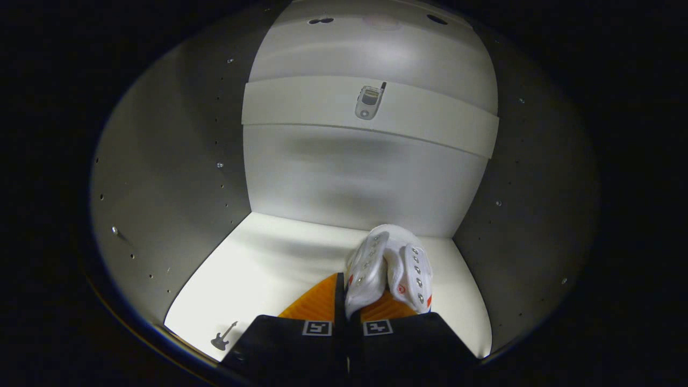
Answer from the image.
The flip phone near (369, 101) is how far from the bright white bottom shelf near (269, 269) in mm? A rough figure will do. Digits only. -> 240
What is the depth value of the bright white bottom shelf near (269, 269) in mm? A rough figure will do. Digits only. -> 166
Depth of the flip phone near (369, 101) from the viewer in mm? A rough figure will do. Digits only. -> 166
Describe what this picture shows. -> A gripper with black-and-white markers on it reaches toward a white object with red accents inside a grey compartment with a bright white floor, a phone picture on the back and a guitar picture at the lower left.
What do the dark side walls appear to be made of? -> They appear to be made of metal.
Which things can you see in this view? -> I can see a gripper with square markers, a white object with red accents, something orange, a picture of a phone, a picture of a guitar, and the grey walls and white floor of a compartment.
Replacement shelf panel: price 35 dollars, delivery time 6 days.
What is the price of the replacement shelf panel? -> The replacement shelf panel costs 35 dollars.
